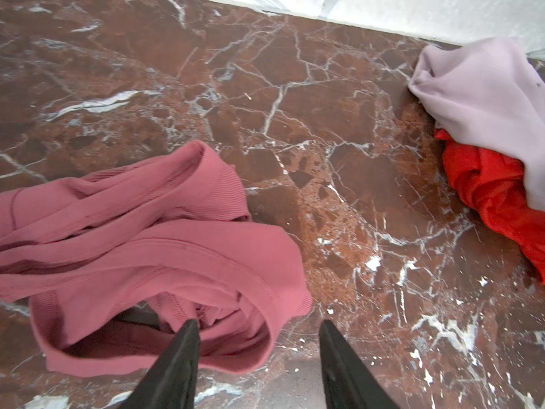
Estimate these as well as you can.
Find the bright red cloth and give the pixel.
x=510, y=212
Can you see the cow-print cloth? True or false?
false
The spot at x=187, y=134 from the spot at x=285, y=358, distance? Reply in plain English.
They're about 0.257 meters apart.
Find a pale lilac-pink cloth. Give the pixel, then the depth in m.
x=488, y=106, 0.295 meters
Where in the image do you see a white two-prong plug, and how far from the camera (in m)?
I can't answer that: there isn't a white two-prong plug in the photo.
